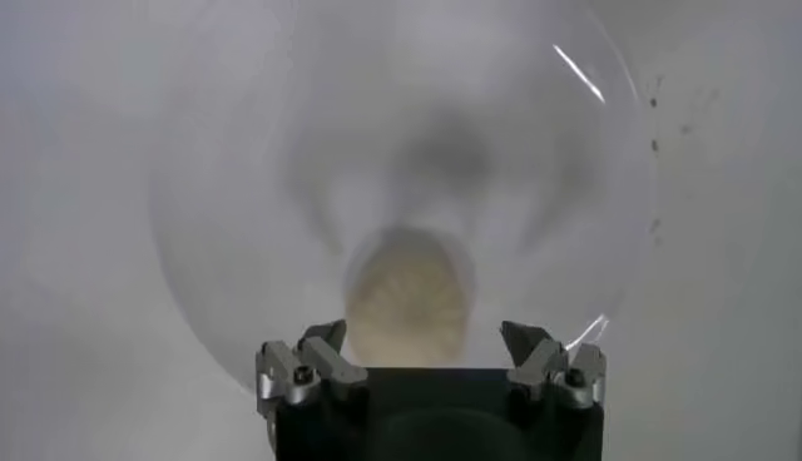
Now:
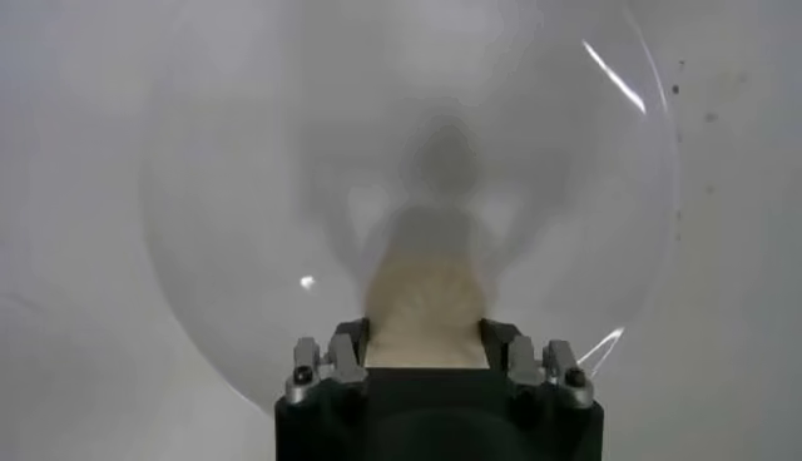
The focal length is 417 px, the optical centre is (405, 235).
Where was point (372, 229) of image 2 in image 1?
[365, 223]
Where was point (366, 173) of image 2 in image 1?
[361, 170]
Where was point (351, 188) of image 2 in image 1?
[346, 183]
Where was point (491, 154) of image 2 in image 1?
[479, 157]
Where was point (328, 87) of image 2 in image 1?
[328, 88]
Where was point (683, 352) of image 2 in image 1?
[657, 352]
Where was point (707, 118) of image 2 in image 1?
[682, 130]
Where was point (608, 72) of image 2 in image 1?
[588, 83]
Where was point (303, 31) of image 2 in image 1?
[307, 36]
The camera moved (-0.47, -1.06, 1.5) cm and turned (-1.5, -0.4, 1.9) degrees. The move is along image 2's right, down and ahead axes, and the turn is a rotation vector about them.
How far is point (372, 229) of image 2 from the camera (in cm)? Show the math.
Same point in image 1: (365, 223)
Lens distortion: small
With the camera's turn undone = (365, 223) rotated by (1.5, 0.4, -1.9) degrees = (367, 213)
Shift in y = 213 − 229 = -16 px
Pixels from centre = 213 − 235 = -22 px
Depth = (focal length × move down − pixels from centre × move ahead) ÷ shift = (417 × (-1.06) − (-22) × 1.5) ÷ (-16) = (-442.02 − (-33)) ÷ (-16) = -409.02 ÷ (-16) = 25.6 cm
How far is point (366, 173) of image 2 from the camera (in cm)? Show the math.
Same point in image 1: (361, 170)
Lens distortion: small
With the camera's turn undone = (361, 170) rotated by (1.5, 0.4, -1.9) degrees = (361, 160)
Shift in y = 160 − 173 = -13 px
Pixels from centre = 160 − 235 = -75 px
Depth = (focal length × move down − pixels from centre × move ahead) ÷ shift = (417 × (-1.06) − (-75) × 1.5) ÷ (-13) = (-442.02 − (-112.5)) ÷ (-13) = -329.52 ÷ (-13) = 25.3 cm
